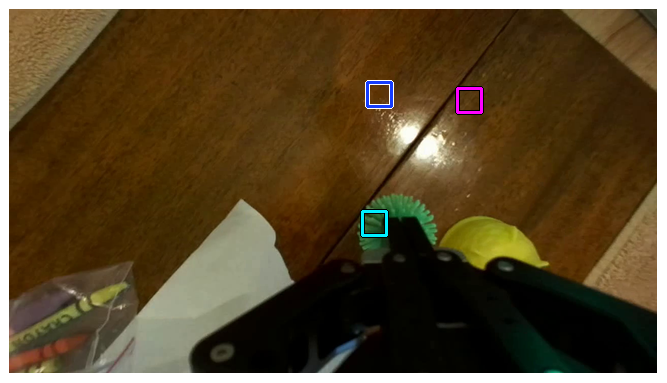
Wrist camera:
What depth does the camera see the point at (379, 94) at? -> 23.4 centimeters
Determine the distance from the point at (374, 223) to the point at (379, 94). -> 9.6 centimeters
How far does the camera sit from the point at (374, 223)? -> 17.8 centimeters
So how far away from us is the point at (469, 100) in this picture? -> 23.8 centimeters
